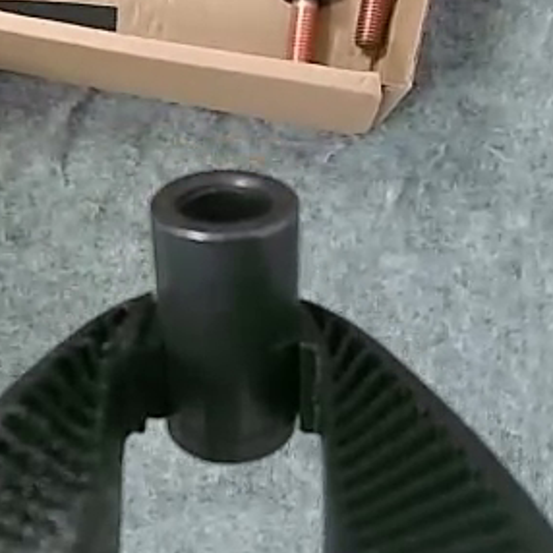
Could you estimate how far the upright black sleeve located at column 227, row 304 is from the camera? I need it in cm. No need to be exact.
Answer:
It's roughly 12 centimeters from the lens.
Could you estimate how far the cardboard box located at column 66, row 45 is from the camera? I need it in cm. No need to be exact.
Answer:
It's roughly 26 centimeters from the lens.
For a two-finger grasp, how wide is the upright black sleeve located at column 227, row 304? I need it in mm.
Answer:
My estimate is 21 millimeters.
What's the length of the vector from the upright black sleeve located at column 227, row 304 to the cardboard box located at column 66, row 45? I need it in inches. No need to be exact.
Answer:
Around 6 inches.
